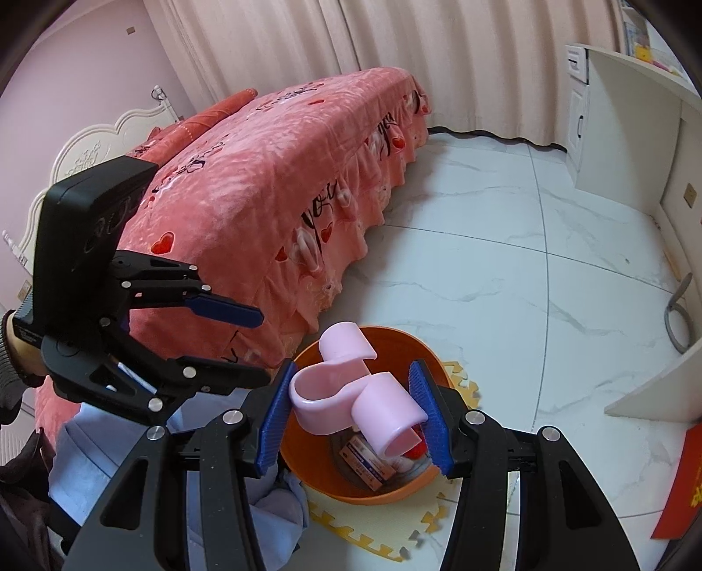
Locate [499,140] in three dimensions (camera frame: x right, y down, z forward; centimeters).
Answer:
(88.3, -93.4, 122.7)

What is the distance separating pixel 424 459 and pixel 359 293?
1.722 feet

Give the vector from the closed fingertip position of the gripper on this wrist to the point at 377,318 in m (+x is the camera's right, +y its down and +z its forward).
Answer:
(0.076, 0.021, 0.636)

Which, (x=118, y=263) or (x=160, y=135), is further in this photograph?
(x=160, y=135)

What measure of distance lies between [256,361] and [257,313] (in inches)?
14.12

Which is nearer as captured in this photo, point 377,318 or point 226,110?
point 377,318

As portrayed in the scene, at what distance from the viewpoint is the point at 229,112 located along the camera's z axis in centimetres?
118.4

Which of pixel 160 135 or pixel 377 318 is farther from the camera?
pixel 160 135

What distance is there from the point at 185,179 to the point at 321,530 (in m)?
0.852

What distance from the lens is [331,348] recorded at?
0.409ft

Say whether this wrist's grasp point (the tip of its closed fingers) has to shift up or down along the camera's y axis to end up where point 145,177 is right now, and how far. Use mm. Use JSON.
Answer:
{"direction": "up", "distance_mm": 107}

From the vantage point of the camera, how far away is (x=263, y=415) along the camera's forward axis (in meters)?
0.081

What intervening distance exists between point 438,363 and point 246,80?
7.374ft

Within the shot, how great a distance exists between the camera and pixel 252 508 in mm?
277

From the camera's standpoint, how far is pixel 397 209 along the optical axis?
3.380ft

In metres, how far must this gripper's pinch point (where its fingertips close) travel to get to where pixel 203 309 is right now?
0.122

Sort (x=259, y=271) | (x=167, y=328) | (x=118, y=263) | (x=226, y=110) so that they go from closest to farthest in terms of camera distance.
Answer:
(x=118, y=263) → (x=167, y=328) → (x=259, y=271) → (x=226, y=110)

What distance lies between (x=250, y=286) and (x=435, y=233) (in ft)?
2.233

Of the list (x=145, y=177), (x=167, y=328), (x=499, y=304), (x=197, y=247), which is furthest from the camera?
(x=499, y=304)

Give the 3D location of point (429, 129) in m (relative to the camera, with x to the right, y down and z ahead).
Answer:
(0.504, -1.068, 1.431)

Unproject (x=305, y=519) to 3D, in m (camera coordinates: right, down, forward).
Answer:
(-0.090, 0.445, 0.407)

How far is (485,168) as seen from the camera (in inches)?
42.62

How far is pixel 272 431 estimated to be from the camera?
8.0 centimetres

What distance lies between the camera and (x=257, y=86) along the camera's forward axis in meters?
1.475

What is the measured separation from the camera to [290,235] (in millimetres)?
531

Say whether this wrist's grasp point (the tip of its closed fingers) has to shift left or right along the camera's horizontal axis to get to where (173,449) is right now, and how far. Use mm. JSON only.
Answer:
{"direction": "left", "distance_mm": 57}

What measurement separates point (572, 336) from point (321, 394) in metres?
0.771
